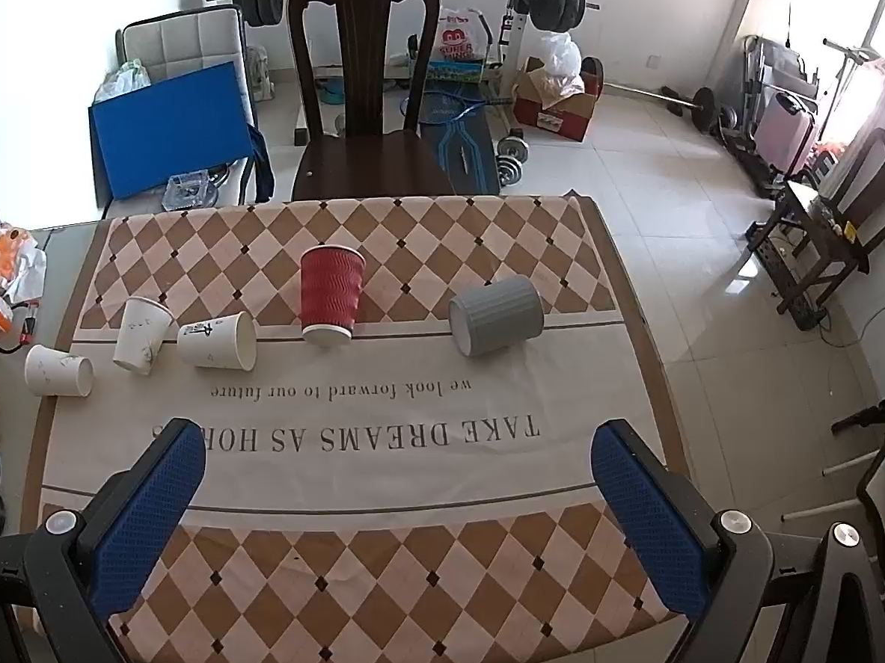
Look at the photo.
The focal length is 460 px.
After a 90-degree counterclockwise rotation of the image, is the white paper cup near (146, 324) positioned above or below the red ribbed cup near (333, 270)? Format: JSON
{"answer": "below"}

If I crop a thin strip at a time from the right side, which of the grey ribbed cup near (503, 313) or the red ribbed cup near (333, 270) stays in the picture longer? Format: JSON
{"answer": "the red ribbed cup"}

If the white paper cup near (146, 324) were slid sideways to the nearer side edge of the photo, which edge would it reach, right or left? Format: JSON
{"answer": "left"}

